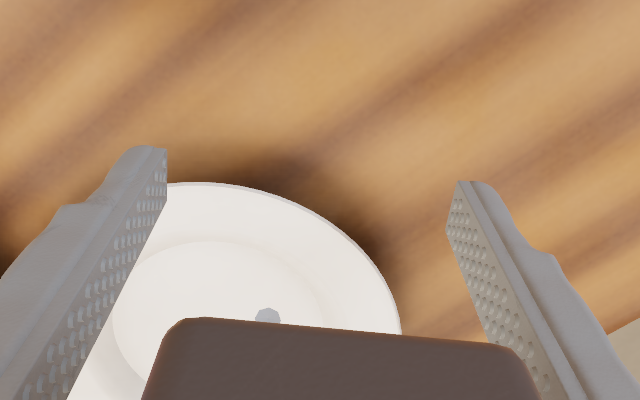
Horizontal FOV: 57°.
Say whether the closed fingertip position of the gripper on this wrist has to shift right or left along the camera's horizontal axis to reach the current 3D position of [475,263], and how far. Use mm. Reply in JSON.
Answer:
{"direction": "right", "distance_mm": 40}

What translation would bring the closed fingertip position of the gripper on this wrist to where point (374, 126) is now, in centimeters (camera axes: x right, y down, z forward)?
(2.2, -2.4, 4.3)

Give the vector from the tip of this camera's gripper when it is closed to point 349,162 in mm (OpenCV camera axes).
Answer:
(13, -11, 49)

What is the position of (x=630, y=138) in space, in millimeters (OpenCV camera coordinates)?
(113, -22, 214)

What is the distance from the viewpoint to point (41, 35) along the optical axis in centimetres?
19.7

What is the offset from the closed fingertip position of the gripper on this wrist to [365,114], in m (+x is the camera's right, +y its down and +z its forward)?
(0.019, -0.028, 0.041)

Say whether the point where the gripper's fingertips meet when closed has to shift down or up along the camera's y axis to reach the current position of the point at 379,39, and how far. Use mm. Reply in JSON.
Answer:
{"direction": "up", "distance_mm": 51}

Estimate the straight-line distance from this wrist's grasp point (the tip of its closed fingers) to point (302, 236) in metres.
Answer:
0.047

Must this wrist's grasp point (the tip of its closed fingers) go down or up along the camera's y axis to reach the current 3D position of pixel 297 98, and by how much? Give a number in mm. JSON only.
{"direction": "up", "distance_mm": 33}

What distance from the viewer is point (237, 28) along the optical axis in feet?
0.643

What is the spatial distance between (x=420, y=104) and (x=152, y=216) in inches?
4.08

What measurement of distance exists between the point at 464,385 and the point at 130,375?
9.34 inches

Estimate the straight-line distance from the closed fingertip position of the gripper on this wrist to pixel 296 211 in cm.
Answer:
3.9

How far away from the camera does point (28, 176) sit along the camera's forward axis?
0.722 ft

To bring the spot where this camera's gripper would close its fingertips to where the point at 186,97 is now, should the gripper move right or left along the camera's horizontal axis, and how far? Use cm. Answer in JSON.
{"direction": "left", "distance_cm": 4.4}

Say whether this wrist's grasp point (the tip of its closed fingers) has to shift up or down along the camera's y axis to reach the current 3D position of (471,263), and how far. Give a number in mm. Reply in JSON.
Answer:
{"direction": "down", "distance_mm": 18}

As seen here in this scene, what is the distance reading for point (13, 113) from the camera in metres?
0.209

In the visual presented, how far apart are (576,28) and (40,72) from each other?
0.597 feet

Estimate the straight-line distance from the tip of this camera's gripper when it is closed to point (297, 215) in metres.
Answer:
0.041

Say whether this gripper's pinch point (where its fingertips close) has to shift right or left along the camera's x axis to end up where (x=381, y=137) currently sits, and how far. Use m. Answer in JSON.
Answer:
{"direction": "right", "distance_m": 0.025}
